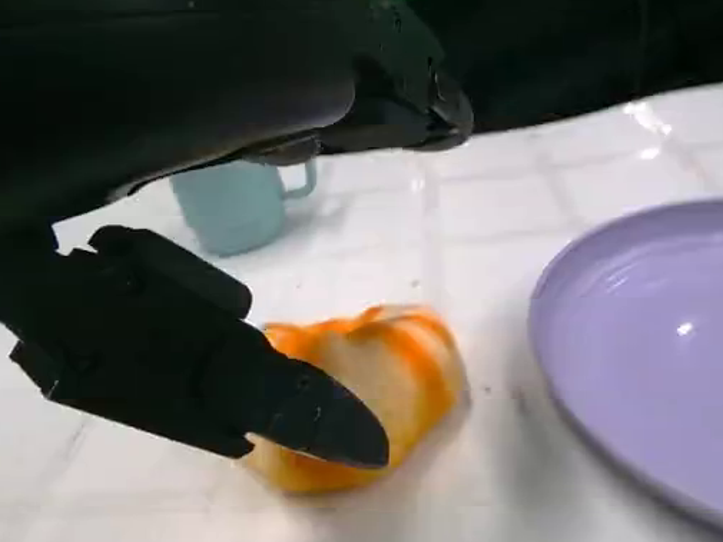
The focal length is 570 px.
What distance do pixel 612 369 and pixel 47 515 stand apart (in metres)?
0.248

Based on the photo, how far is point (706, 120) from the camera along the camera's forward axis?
44.1 cm

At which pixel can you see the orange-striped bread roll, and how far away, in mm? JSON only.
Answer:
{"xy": [378, 376], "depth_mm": 209}

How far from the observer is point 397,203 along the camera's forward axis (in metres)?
0.425

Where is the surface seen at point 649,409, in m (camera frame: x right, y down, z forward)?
(0.112, 0.054, 0.218)

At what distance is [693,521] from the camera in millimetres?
185

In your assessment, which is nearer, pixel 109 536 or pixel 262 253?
pixel 109 536

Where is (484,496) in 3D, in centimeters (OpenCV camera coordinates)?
(4.6, 8.4, 20.9)

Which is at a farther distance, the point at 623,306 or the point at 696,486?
the point at 623,306

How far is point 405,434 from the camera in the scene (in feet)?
0.715

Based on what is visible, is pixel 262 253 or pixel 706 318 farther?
pixel 262 253

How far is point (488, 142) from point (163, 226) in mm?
288

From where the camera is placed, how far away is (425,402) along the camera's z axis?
8.85 inches

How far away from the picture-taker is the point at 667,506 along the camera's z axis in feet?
0.627

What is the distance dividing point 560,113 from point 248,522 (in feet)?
2.085

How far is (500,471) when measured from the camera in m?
0.216

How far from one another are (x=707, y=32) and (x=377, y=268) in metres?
0.556

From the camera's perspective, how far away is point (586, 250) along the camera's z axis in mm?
282
